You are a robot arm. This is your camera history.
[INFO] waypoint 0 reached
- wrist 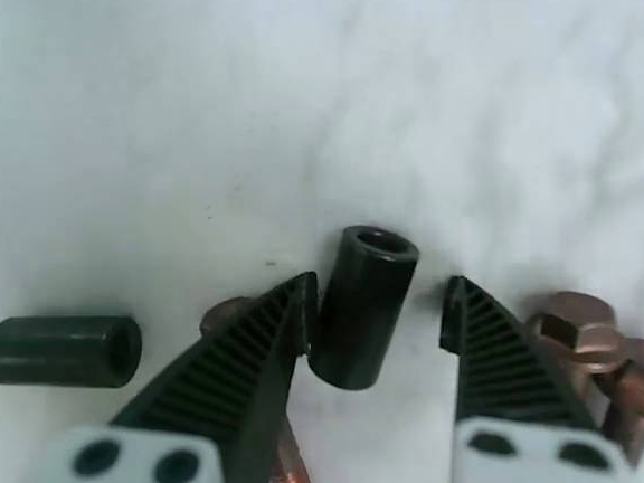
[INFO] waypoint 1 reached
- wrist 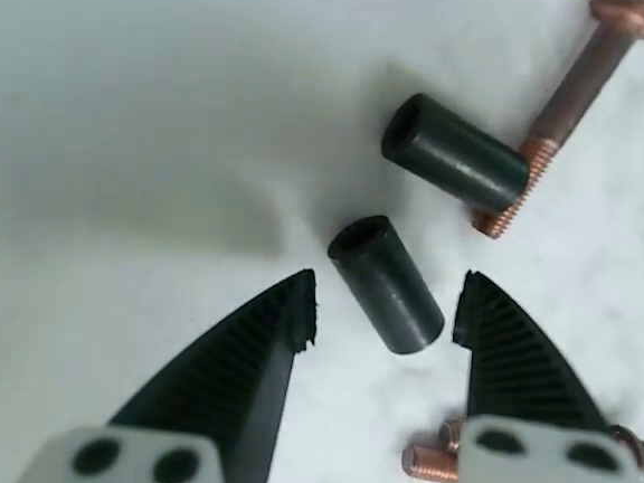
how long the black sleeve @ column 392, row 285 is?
42 millimeters
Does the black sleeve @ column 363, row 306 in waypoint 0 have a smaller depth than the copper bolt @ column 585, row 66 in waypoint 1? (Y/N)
Y
